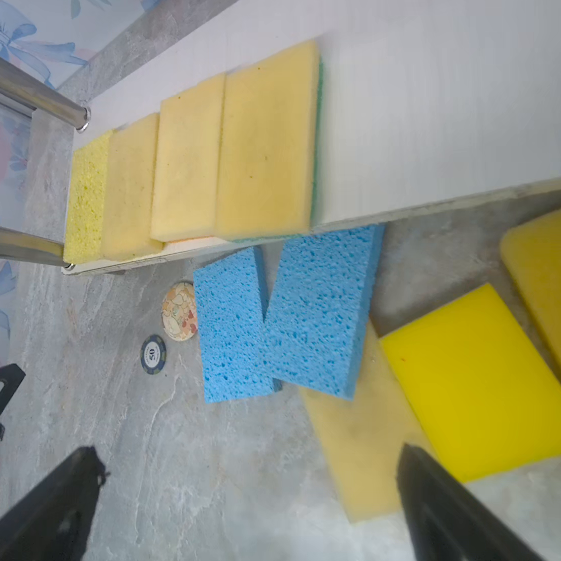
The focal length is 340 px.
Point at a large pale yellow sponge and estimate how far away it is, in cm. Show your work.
Pixel: (272, 90)
Edges: (261, 236), (274, 56)
Size in pixels = √((274 − 261)² + (236 − 56)²) = 180 px
Real size ≈ 11.6 cm
Depth = focal length × real size / size in pixels = 340 × 11.6 / 180 = 21.9 cm
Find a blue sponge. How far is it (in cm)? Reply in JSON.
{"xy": [316, 319], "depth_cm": 23.8}
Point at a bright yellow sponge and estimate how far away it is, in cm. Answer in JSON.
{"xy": [499, 416], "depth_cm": 18.2}
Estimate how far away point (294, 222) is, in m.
0.205
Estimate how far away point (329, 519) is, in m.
0.250
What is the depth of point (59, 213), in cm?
55.6
